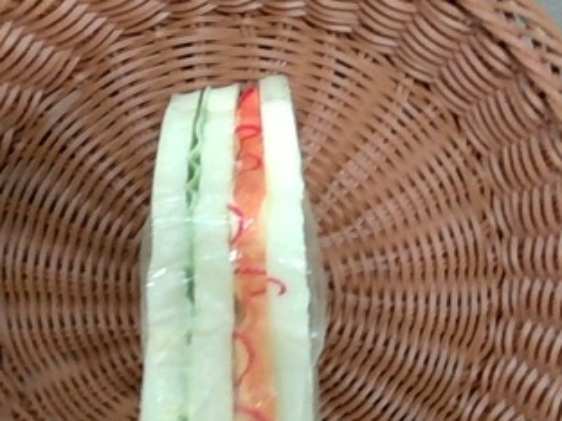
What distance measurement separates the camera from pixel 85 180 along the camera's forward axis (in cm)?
28.3

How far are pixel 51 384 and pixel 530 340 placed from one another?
0.660 ft

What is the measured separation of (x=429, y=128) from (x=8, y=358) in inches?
8.00

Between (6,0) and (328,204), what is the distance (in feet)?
0.451

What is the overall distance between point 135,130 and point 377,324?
0.126 m

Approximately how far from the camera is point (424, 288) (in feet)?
0.942

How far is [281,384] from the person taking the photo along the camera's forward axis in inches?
7.61

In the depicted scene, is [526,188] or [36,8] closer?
[36,8]

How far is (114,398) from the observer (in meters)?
0.297

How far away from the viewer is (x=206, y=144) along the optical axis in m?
0.240

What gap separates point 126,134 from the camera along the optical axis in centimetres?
27.8

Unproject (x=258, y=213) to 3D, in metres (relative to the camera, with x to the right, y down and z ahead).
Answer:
(-0.007, 0.001, 0.221)

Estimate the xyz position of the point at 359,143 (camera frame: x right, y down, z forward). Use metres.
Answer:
(0.031, -0.027, 0.280)

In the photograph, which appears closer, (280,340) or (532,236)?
(280,340)

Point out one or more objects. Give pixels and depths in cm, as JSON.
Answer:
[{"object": "sandwich", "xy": [227, 294], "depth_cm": 20.6}, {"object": "basket", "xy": [494, 249], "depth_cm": 29.5}]

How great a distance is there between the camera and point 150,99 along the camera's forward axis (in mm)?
277

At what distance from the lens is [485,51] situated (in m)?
0.245

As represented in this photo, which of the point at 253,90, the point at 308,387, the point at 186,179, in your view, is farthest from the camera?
the point at 253,90
